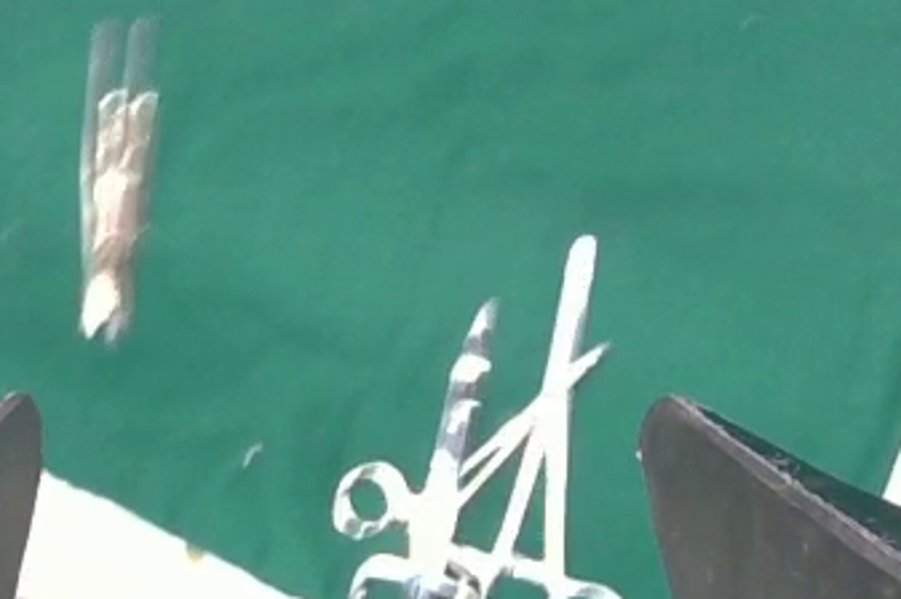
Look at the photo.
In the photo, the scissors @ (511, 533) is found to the right of the gripper.
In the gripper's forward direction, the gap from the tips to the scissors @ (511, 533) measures 10.6 cm.
